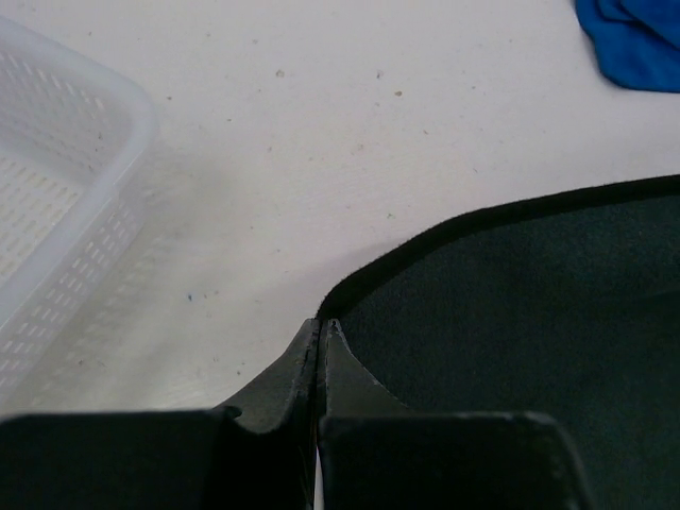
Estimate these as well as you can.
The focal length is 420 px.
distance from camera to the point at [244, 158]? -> approximately 33.3 cm
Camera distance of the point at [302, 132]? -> approximately 34.6 cm
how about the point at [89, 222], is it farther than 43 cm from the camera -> no
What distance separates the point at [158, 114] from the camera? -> approximately 34.4 cm
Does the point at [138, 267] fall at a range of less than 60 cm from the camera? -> yes
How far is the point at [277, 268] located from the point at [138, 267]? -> approximately 9.8 cm
